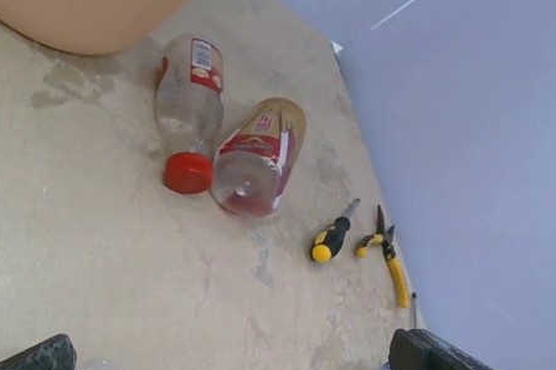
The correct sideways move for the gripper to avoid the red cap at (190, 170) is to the right.
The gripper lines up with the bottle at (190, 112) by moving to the left.
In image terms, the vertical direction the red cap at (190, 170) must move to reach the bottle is up.
